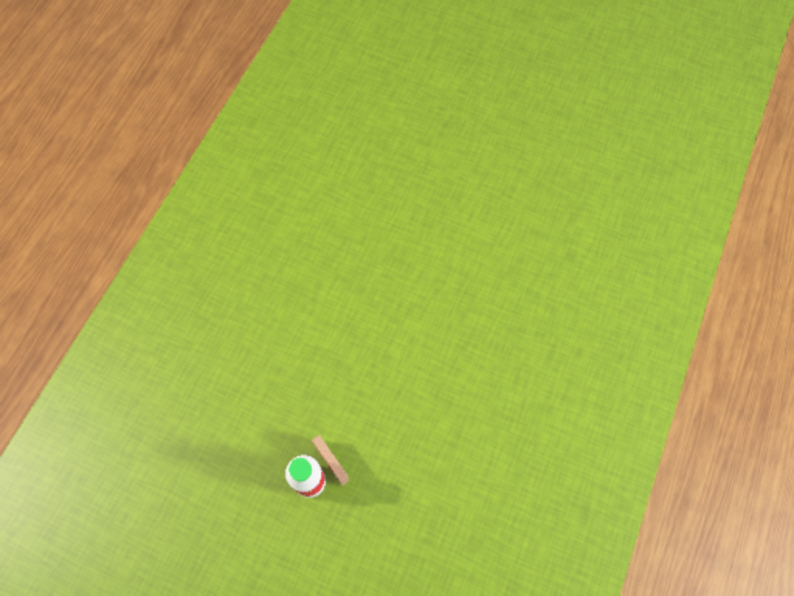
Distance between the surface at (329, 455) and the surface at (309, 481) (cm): 7
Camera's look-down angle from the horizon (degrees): 68
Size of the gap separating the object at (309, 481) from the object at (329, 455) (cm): 1
